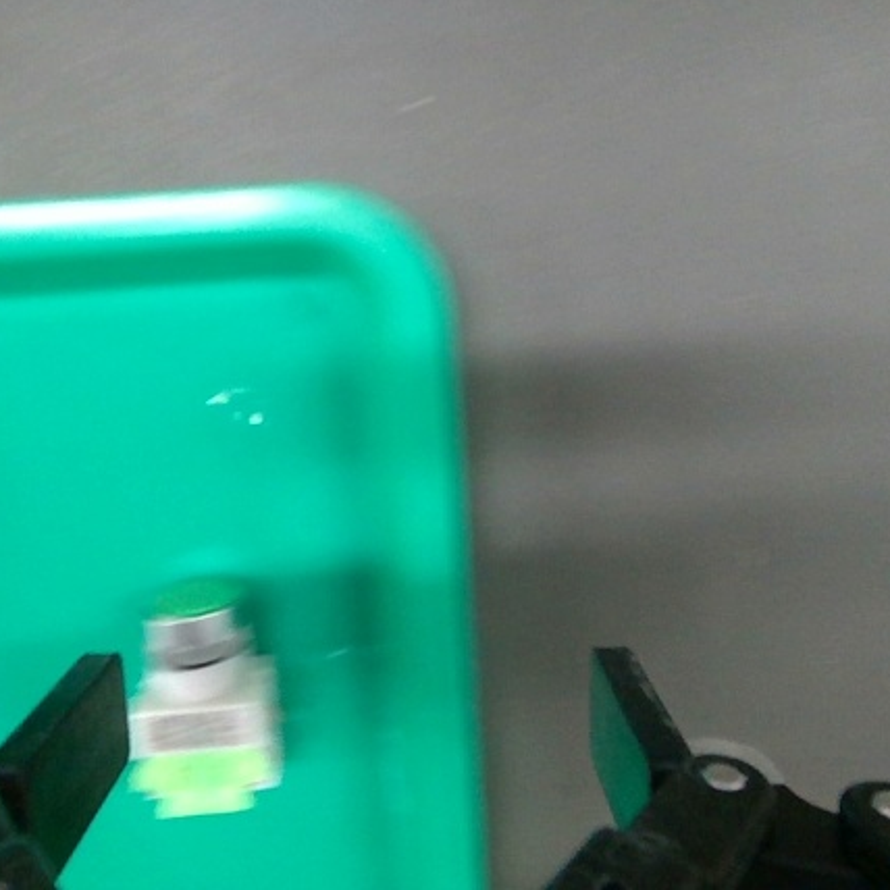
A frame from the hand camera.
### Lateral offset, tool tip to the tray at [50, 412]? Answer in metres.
0.098 left

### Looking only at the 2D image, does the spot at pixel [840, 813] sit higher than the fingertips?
no

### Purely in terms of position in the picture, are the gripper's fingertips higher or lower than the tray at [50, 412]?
lower

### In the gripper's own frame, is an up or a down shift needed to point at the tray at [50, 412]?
up

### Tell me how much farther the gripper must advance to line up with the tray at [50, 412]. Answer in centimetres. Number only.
8.0

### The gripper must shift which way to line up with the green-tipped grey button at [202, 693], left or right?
left

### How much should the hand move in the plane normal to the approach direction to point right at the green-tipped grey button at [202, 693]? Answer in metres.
0.049 left / 0.027 down

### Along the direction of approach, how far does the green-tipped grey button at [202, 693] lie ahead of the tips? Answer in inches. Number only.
2.5

